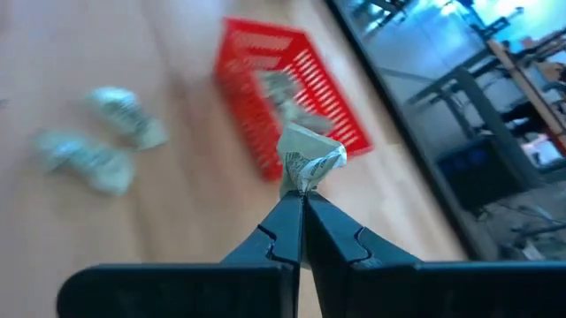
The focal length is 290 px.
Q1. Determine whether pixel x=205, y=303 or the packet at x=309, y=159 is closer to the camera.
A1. pixel x=205, y=303

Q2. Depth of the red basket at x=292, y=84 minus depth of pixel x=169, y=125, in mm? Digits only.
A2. 68

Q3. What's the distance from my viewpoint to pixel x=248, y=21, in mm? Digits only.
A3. 260

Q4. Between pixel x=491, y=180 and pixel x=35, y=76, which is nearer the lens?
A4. pixel x=35, y=76

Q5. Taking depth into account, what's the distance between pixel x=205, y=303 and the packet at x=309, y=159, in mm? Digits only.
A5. 78

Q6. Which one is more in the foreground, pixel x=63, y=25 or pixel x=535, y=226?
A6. pixel x=63, y=25

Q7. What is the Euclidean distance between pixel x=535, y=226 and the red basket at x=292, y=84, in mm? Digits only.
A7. 3525

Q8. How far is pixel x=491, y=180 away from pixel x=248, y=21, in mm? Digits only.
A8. 2573

